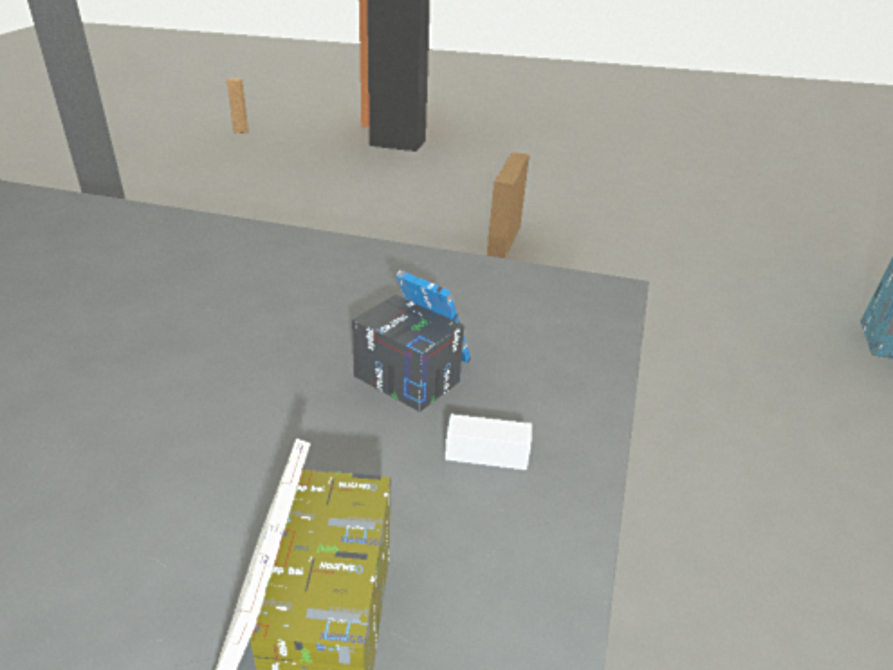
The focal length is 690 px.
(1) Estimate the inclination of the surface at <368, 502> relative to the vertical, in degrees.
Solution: 90°.
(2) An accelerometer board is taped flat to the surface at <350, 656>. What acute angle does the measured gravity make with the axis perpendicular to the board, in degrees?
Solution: 89°.
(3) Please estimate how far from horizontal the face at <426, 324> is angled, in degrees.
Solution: 0°.
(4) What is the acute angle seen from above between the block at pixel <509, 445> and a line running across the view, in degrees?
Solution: 6°.
